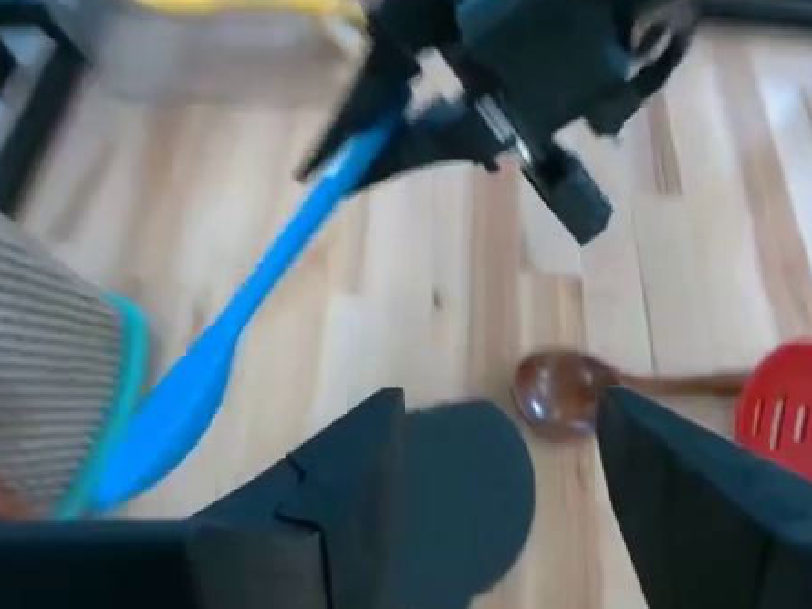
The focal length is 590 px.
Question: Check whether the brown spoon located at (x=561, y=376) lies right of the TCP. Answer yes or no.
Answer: Yes.

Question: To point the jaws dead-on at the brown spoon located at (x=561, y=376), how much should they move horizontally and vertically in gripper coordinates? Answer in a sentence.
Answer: The sideways and vertical offset from the gripper's axis to the brown spoon located at (x=561, y=376) is 0.054m to the right and 0.104m down.

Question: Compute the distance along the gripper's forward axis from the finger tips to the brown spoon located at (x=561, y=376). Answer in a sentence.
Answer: Along the gripper's pointing direction, the brown spoon located at (x=561, y=376) lies ahead of the fingertips by 0.225m.

